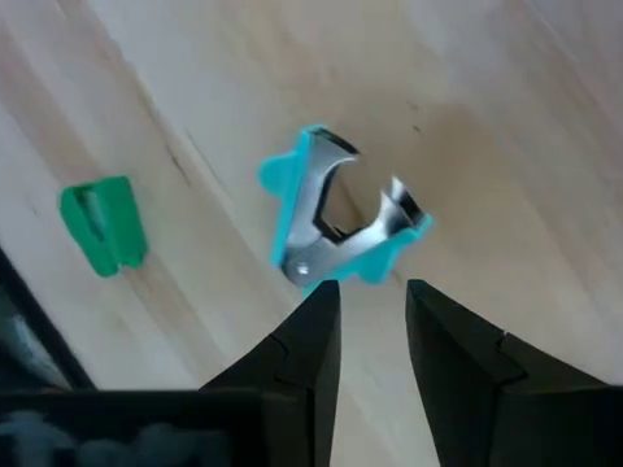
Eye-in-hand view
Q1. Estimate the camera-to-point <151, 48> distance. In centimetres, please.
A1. 15.4 cm.

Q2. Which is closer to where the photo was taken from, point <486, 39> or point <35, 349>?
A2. Point <486, 39>.

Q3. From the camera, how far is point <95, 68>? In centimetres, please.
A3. 16.8 cm.

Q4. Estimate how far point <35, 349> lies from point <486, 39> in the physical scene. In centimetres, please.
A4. 58.9 cm.

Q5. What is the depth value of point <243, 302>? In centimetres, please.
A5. 16.9 cm.

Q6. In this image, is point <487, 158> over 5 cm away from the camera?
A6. Yep.

